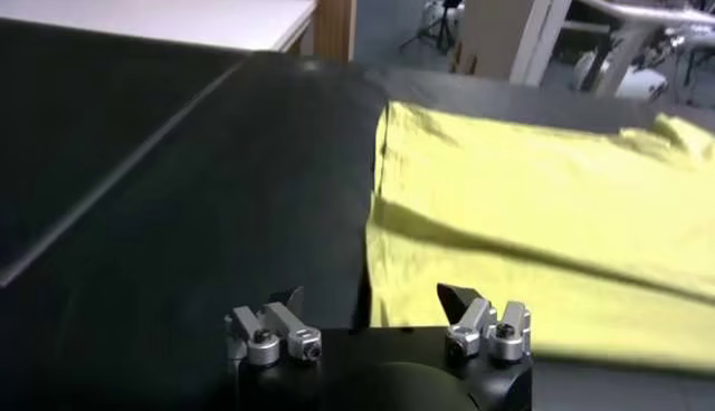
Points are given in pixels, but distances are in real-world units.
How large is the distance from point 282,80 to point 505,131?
33.2 cm

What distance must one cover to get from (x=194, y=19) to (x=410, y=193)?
0.690m

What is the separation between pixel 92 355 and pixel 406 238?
0.781ft

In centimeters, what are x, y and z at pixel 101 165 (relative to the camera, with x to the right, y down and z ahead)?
(-25.8, -4.1, 36.5)

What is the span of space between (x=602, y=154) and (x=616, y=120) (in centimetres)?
14.3

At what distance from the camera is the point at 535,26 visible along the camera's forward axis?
1.122 metres

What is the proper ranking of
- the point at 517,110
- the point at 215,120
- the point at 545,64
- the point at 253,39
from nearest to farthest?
the point at 215,120 < the point at 517,110 < the point at 253,39 < the point at 545,64

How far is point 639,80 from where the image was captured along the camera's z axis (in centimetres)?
249.6

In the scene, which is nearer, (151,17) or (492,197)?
(492,197)

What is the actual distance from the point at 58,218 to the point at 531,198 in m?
0.442

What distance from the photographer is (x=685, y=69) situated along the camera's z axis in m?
3.290

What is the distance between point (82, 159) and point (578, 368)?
0.477 m

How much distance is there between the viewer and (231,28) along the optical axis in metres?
0.753

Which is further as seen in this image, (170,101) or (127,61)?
(127,61)

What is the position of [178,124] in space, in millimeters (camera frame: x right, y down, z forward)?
(-214, -98, 436)

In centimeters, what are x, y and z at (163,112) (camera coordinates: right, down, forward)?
(-24.2, -11.8, 45.5)

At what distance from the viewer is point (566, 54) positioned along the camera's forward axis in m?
3.567

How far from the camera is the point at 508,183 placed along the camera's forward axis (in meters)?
0.399

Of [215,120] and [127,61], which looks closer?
[215,120]

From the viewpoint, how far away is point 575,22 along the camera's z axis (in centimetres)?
343.2

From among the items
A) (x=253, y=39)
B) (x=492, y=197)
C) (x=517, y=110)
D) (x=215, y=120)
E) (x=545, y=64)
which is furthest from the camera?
(x=545, y=64)

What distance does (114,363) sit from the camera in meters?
0.223

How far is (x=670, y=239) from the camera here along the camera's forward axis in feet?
1.156
